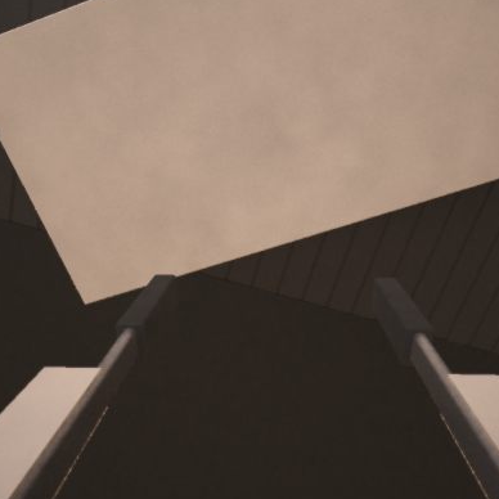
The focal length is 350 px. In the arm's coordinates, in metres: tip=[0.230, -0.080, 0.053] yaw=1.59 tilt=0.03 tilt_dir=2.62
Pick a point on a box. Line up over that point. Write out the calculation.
Box: at (297, 79)
Spot straight below the gripper: (273, 211)
Gap right in the picture: about 0.010 m
Gap up in the picture: about 0.082 m
Picture right, in the arm's axes = (cos(yaw), sin(yaw)) = (cos(1.59), sin(1.59)) = (-0.019, 1.000)
Picture up, in the arm's axes = (-sin(yaw), cos(yaw)) = (-1.000, -0.019)
Move = gap right * picture right + gap up * picture up = 0.010 * (-0.019, 1.000) + 0.082 * (-1.000, -0.019) = (-0.082, 0.008) m
Goal = tip + move = (0.230, -0.080) + (-0.082, 0.008) = (0.148, -0.072) m
Length of the move = sqrt((-0.082)^2 + 0.008^2) = 0.082 m
Lined up to begin with (within 0.02 m)? 0.082 >= 0.02, so no
